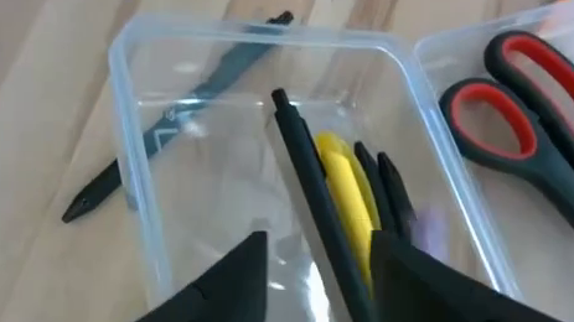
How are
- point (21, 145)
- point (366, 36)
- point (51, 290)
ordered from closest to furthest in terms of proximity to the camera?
point (51, 290), point (21, 145), point (366, 36)

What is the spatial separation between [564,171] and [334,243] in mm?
112

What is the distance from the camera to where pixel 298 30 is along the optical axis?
0.701 ft

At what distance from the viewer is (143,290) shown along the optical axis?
0.553ft

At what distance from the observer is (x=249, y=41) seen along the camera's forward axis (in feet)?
0.689

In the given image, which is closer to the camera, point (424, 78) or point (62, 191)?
point (62, 191)

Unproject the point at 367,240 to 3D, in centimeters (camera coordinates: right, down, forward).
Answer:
(3.1, 3.1, 15.4)

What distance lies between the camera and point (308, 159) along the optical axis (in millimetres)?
167

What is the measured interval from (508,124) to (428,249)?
78mm

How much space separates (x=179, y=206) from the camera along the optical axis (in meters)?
0.181

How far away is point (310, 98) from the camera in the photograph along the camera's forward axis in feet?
0.660

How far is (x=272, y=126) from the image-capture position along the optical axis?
195 mm

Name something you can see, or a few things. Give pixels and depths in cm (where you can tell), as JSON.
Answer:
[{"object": "black pen", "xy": [309, 166], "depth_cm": 16.5}, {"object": "red-handled scissors", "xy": [544, 124], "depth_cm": 19.1}, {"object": "clear supply box", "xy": [268, 175]}]

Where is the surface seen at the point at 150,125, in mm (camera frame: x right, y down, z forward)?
(-65, -16, 193)

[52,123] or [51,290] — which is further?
[52,123]

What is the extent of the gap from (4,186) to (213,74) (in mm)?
108

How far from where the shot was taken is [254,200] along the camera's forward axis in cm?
18.4

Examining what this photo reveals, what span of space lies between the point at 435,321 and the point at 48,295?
0.163m
